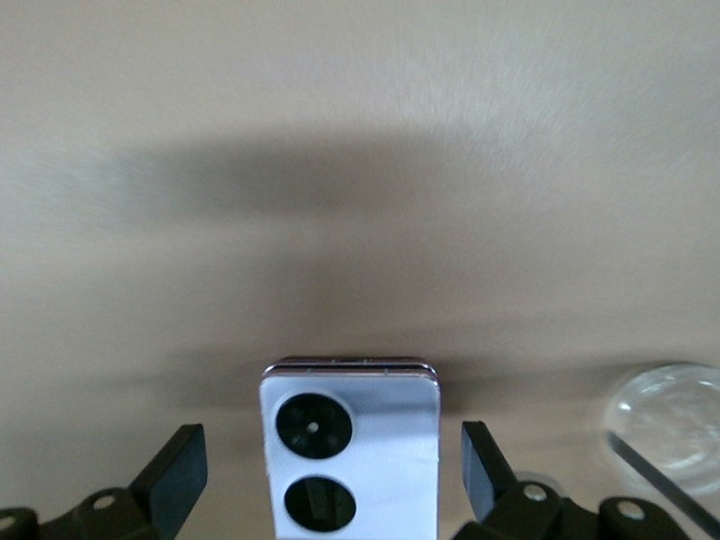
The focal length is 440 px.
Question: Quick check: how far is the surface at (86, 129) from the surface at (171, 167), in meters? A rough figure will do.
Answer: 0.04 meters

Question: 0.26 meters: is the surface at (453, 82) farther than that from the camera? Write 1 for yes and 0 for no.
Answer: 0

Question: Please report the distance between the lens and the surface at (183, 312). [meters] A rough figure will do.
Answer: 0.18 meters

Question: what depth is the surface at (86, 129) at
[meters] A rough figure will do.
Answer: 0.17 meters

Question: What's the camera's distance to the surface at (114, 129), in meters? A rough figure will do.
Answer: 0.17 meters

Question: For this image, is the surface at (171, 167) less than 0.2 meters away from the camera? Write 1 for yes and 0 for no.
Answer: 1

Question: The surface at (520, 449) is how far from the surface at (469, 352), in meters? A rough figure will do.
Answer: 0.05 meters

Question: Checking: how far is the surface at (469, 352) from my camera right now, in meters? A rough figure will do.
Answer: 0.18 meters

